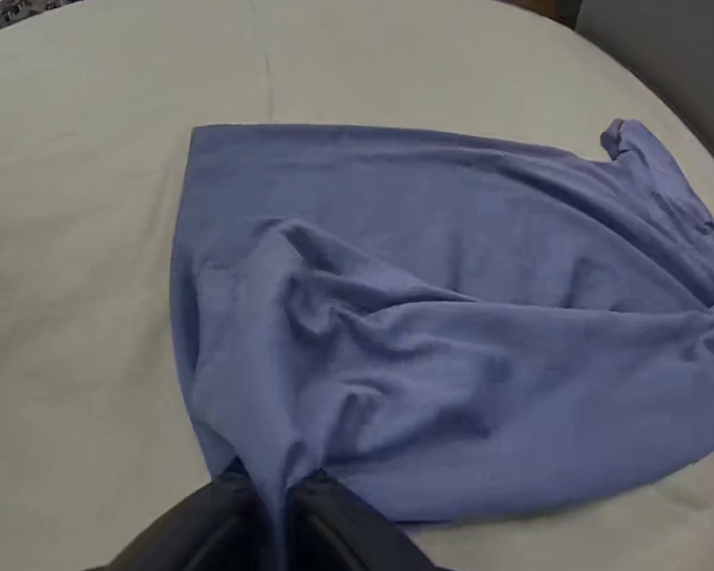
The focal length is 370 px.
What's the depth of the spot at pixel (355, 60) in this frame?
[1] 44 centimetres [2] 24 centimetres
1
Quick one: depth of the spot at pixel (196, 302)?
[1] 20 centimetres [2] 14 centimetres
1
What distance separates the spot at pixel (176, 415) from the camera?
[1] 27 centimetres [2] 17 centimetres
2
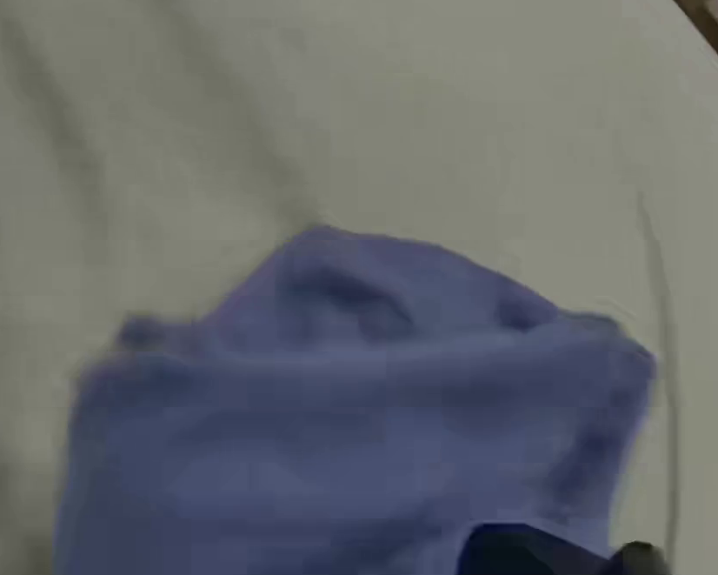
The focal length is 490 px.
What's the depth of the spot at pixel (597, 7) in this frame?
[1] 12 centimetres [2] 26 centimetres [3] 112 centimetres [4] 54 centimetres
4
Quick one: depth of the spot at pixel (524, 142)?
[1] 94 centimetres [2] 54 centimetres [3] 31 centimetres [4] 18 centimetres
3
What distance separates the spot at pixel (367, 94) from the camera?
[1] 8 centimetres [2] 25 centimetres [3] 11 centimetres [4] 17 centimetres
2
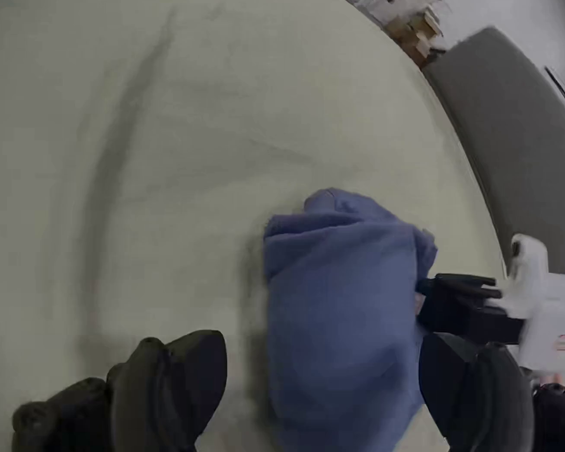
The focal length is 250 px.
What's the depth of the spot at pixel (346, 181) in this frame?
[1] 15 centimetres [2] 26 centimetres
2
Quick one: depth of the spot at pixel (170, 83)?
[1] 59 centimetres [2] 18 centimetres [3] 27 centimetres [4] 40 centimetres
2
What distance separates the spot at pixel (268, 113) from the camera?
[1] 23 centimetres [2] 37 centimetres
1
